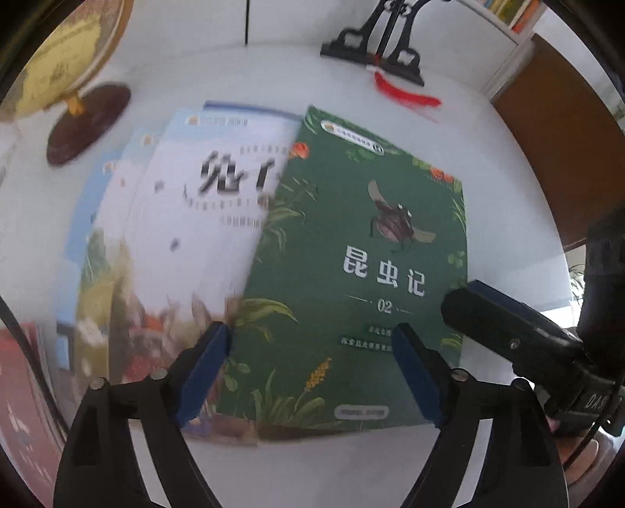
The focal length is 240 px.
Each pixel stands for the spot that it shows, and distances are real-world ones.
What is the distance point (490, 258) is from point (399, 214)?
122 mm

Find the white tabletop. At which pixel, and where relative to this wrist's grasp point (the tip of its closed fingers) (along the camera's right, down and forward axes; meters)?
[508, 176], offset (0.288, -0.155, 0.114)

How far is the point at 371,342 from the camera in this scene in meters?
0.135

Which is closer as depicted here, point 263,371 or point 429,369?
point 429,369

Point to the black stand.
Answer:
[375,51]

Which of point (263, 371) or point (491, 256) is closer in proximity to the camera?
point (263, 371)

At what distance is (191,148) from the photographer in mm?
147

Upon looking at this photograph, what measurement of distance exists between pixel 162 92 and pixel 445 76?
478mm

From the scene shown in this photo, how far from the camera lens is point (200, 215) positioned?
0.135 meters

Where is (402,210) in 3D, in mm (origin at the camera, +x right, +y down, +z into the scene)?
(70, -37, 171)

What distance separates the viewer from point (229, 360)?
0.111 meters

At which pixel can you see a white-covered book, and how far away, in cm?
(188, 235), 13.1 cm

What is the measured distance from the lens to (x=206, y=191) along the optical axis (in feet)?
0.460

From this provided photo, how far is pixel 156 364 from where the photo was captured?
10.7cm

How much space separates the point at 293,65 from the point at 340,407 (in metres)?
0.352

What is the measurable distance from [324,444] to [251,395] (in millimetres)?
70

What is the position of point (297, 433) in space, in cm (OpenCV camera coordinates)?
(-0.9, 11.0, 12.3)

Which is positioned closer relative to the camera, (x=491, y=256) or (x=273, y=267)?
(x=273, y=267)

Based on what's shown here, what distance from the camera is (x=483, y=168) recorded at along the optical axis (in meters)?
0.232

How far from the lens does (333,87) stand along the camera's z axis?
0.735ft
